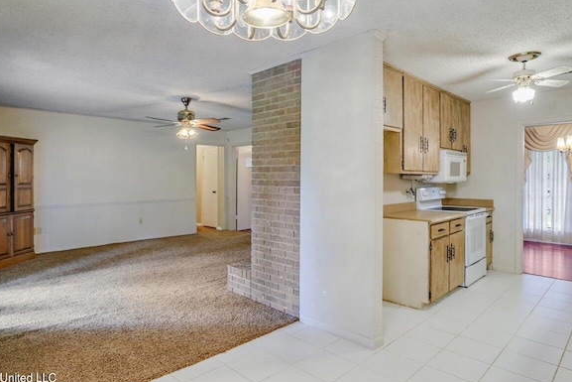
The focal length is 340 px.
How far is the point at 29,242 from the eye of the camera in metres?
5.21

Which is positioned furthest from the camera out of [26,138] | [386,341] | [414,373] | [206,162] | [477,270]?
[206,162]

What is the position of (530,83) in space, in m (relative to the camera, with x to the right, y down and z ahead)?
(2.22, -0.97, 3.04)

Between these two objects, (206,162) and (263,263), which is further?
(206,162)

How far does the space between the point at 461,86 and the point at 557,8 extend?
1.89 metres

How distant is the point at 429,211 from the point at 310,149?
1941 mm

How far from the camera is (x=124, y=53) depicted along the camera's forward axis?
2.99m

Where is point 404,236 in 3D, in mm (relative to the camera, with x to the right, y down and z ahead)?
(1198, 457, 3400)

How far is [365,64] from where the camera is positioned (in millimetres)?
2545

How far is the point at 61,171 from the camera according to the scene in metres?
5.79

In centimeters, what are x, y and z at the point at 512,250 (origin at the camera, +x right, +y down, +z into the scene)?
(302, 79, 451)

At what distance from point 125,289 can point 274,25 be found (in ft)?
11.7

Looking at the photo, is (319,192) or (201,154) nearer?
(319,192)

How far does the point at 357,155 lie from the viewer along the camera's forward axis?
260 centimetres

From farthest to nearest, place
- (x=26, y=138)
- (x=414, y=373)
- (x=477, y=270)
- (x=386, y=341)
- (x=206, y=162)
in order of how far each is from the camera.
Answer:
(x=206, y=162) → (x=26, y=138) → (x=477, y=270) → (x=386, y=341) → (x=414, y=373)

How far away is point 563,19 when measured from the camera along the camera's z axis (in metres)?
2.26

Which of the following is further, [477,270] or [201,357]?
[477,270]

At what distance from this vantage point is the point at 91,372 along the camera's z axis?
2245 mm

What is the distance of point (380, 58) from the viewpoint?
254 cm

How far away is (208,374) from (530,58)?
12.0 feet

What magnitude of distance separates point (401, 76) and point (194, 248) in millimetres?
4427

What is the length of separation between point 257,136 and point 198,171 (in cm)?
608

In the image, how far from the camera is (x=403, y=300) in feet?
11.2
